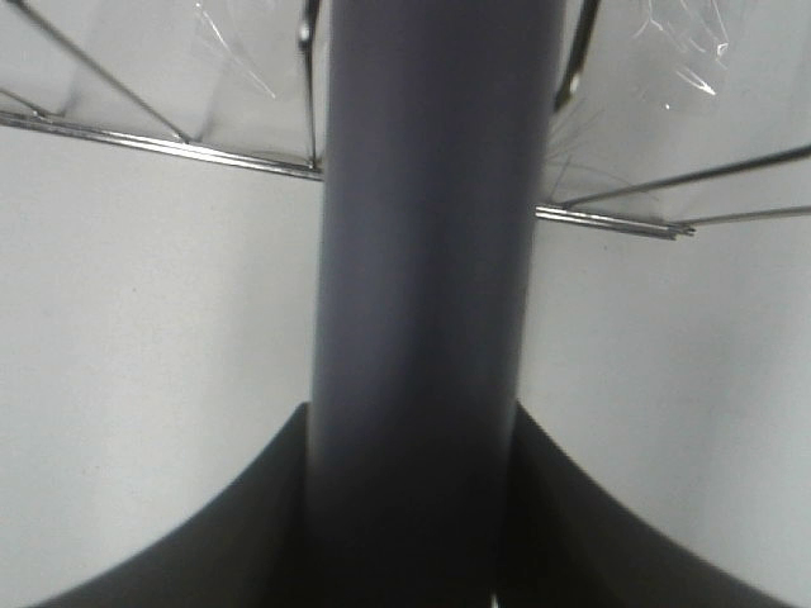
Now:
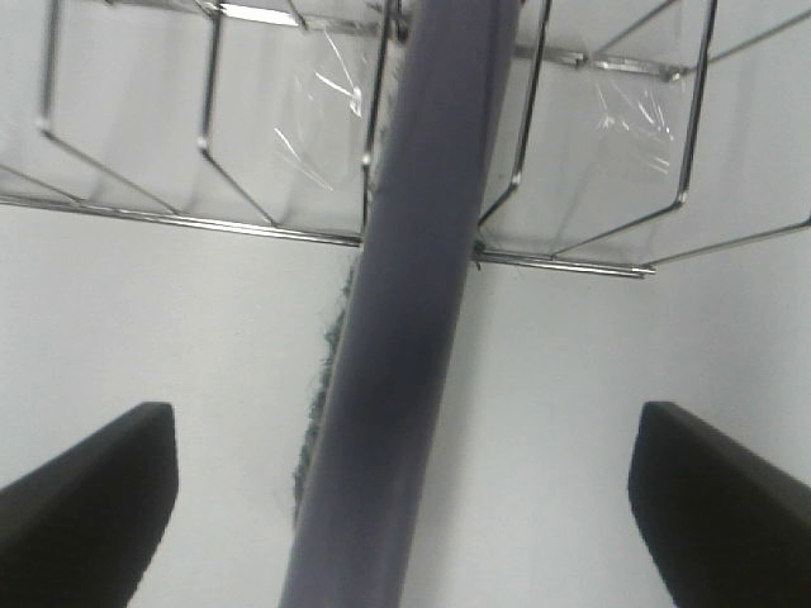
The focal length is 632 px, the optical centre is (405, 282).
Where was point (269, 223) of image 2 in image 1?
[178, 138]
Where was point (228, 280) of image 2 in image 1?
[124, 215]
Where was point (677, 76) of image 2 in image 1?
out of view
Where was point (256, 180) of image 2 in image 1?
[165, 75]
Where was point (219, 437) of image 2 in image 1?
[112, 424]
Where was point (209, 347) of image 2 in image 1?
[97, 306]
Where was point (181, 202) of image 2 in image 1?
[53, 99]
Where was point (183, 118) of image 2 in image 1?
out of view
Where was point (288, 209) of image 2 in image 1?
[209, 120]
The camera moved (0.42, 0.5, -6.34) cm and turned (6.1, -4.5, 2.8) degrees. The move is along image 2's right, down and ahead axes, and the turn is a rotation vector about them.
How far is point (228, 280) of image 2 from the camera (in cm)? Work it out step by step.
Same point in image 1: (124, 215)
Lens distortion: small
Without the rotation = (124, 215) rotated by (-6.1, 4.5, -2.8) degrees = (181, 296)
Shift in x = 181 - 228 = -47 px
Pixels from centre = 181 - 405 = -224 px
Depth = (focal length × move right - pixels from centre × move ahead) / shift = (632 × 0.42 - (-224) × (-6.34)) / (-47) = (265.44 - 1420.16) / (-47) = -1154.72 / (-47) = 24.6 cm
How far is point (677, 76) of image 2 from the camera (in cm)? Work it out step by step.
Same point in image 1: out of view, so can't triangulate
Depth ≈ 25.5 cm
